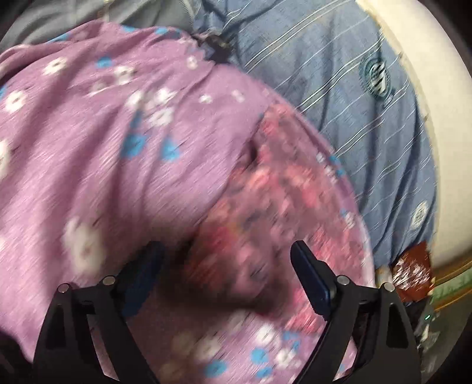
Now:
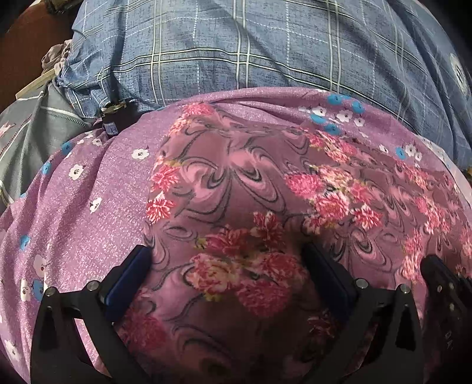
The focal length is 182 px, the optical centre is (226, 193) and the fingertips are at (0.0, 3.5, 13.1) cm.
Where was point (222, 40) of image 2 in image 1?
[313, 79]
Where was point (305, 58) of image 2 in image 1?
[339, 128]
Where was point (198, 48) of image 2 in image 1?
[300, 70]
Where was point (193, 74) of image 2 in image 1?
[282, 78]
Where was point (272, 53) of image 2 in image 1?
[328, 110]
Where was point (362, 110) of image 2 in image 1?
[341, 175]
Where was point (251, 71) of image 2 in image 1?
[311, 108]
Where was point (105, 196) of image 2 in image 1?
[214, 100]
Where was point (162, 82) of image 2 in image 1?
[262, 61]
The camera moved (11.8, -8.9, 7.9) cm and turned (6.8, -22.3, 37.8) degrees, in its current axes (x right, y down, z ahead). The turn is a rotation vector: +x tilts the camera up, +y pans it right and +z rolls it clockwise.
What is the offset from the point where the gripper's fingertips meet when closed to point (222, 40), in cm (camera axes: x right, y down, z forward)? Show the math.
Match in image 1: (313, 79)
Lens distortion: significant, but it mostly cancels in the depth
Without the rotation = (313, 79) rotated by (-6.8, 22.3, -37.8) degrees = (300, 33)
Parallax in x = 300 − 222 = 78 px
Pixels from centre = 300 − 226 = 74 px
Depth = (focal length × move right − pixels from centre × move ahead) / parallax = (182 × 11.8 − 74 × 7.9) / 78 = (2147.6 − 584.6) / 78 = 1563 / 78 = 20.0 cm
Right of the camera ≈ -0.7 cm
Down from the camera ≈ -22.6 cm
From the fingertips = (right, down, depth) − fingertips = (-0.7, -22.6, 20.0) − (0.0, 3.5, 13.1) = (-0.7, -26.1, 6.9) cm
Between the fingers? no
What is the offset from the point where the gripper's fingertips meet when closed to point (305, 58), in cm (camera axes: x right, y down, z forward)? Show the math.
Match in image 1: (339, 128)
Lens distortion: too large to triangulate
Estimated depth ≈ 18.5 cm
Right of the camera ≈ 11.1 cm
Down from the camera ≈ -18.9 cm
From the fingertips = (right, down, depth) − fingertips = (11.1, -18.9, 18.5) − (0.0, 3.5, 13.1) = (11.1, -22.4, 5.4) cm
Between the fingers? no
